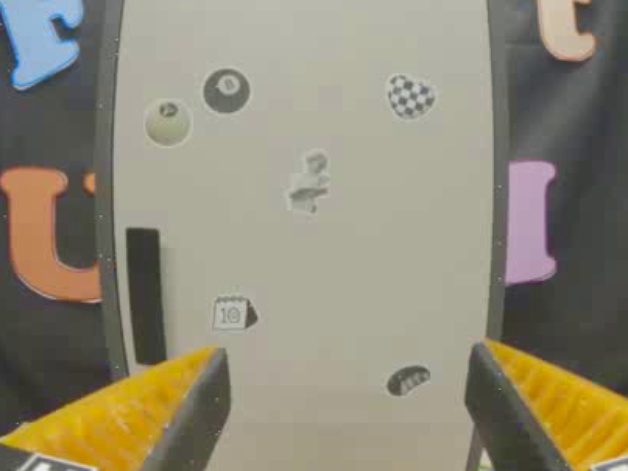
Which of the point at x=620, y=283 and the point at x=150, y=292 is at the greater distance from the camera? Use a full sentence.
Comparing the point at x=150, y=292 and the point at x=620, y=283, the more distant object is the point at x=620, y=283.
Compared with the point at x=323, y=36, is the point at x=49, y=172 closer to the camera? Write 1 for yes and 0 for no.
0
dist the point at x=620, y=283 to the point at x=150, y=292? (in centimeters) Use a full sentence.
The distance from the point at x=620, y=283 to the point at x=150, y=292 is 109.0 centimeters.
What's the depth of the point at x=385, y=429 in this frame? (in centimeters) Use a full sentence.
The range from the camera to the point at x=385, y=429 is 51.6 centimeters.
